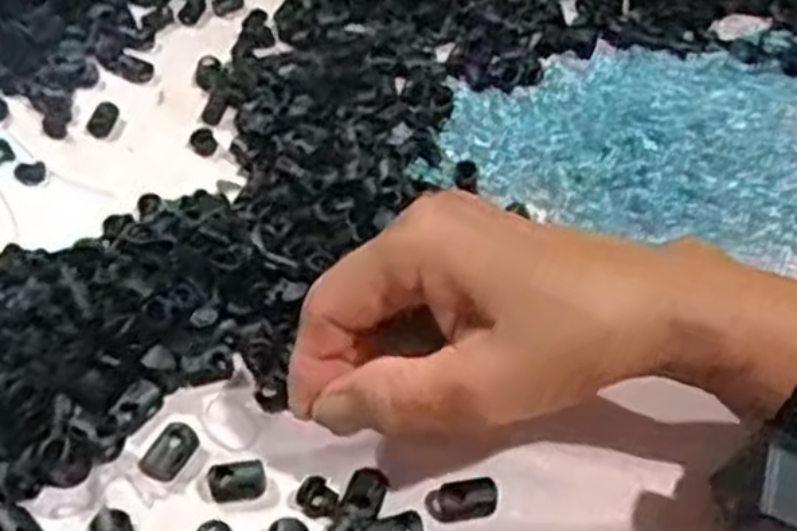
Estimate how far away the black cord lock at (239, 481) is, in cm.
35.3
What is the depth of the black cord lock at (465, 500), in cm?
34.8
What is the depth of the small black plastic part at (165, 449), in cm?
36.0
